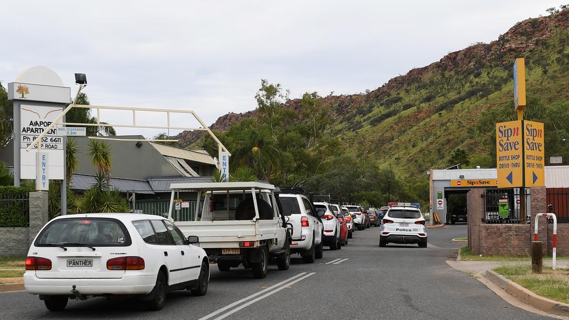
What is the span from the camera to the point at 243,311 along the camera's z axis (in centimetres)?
1103

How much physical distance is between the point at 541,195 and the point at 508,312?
1071 cm

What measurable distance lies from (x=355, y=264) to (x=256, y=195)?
493cm

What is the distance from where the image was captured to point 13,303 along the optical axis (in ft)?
40.4

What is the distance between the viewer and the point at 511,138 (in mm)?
21733

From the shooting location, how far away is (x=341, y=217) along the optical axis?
3022 cm

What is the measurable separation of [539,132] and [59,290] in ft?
52.2

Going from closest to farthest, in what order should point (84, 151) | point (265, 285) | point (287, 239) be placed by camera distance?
point (265, 285)
point (287, 239)
point (84, 151)

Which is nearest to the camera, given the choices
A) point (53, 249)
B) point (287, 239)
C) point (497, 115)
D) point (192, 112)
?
point (53, 249)

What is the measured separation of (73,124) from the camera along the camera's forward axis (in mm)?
24471

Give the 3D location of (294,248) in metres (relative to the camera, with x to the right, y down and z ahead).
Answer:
(0.27, 2.47, 20.15)

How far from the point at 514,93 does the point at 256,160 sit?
3729 cm

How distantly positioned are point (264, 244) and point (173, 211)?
7.23ft

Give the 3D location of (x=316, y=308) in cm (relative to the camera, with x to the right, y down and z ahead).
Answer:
(51, 233, 1134)

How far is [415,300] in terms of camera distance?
12334 mm

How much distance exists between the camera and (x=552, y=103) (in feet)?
255

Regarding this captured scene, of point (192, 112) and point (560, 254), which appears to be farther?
point (192, 112)

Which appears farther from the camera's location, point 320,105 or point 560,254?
point 320,105

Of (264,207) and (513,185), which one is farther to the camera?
(513,185)

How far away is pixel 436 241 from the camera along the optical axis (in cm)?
3511

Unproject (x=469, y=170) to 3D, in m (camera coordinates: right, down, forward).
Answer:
(15.98, 0.87, 61.95)

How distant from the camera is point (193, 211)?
1791 cm

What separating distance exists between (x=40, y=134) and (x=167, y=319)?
50.9 ft
